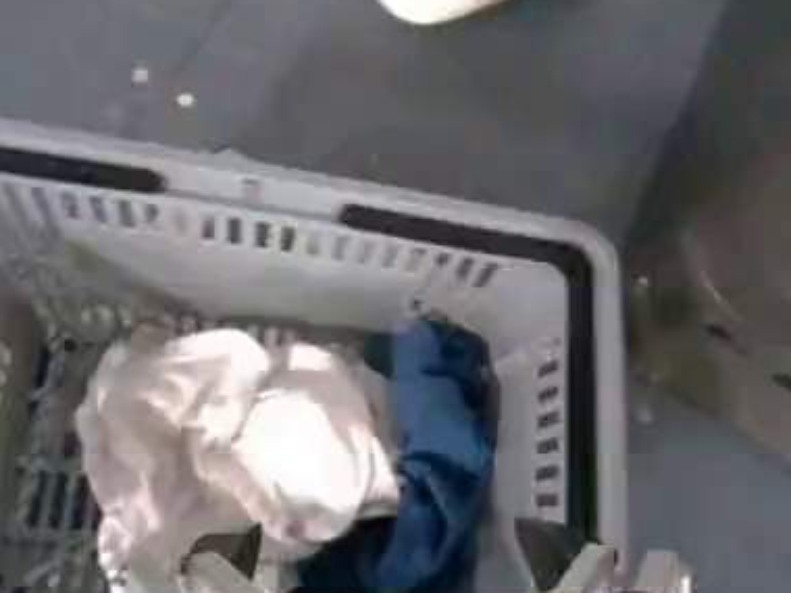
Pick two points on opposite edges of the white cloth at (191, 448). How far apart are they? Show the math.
Actual size ≈ 18.5 cm
Edges: (84, 455), (379, 438)
Size in the image = √((379 − 84)² + (455 − 438)²) = 295 px
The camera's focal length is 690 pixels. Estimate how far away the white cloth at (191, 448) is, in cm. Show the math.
Depth = focal length × actual size / size in the image = 690 × 18.5 / 295 = 43.3 cm
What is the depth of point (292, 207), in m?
0.39
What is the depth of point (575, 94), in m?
0.71
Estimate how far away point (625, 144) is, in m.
0.70
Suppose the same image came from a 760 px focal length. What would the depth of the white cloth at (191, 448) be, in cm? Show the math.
Depth = focal length × actual size / size in the image = 760 × 18.5 / 295 = 47.7 cm
